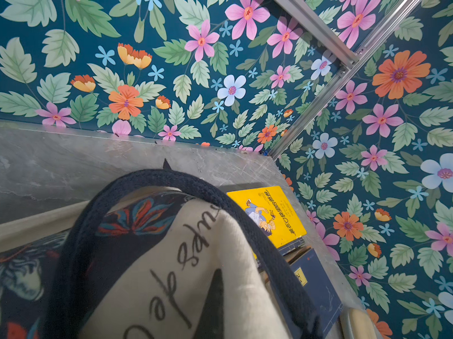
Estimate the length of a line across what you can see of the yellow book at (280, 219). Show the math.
True span ≈ 16.0 cm
Edges: (252, 189), (297, 238)
Apparent span = √((297 - 252)² + (238 - 189)²) = 67 px
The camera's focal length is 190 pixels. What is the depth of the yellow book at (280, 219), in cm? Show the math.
Distance = focal length · true span / apparent span = 190 · 16.0 / 67 = 45.4 cm
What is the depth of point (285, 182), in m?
0.73
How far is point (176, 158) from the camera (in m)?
0.51
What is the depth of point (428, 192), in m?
0.47
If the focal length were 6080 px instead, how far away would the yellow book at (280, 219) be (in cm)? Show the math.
Distance = focal length · true span / apparent span = 6080 · 16.0 / 67 = 1451.9 cm
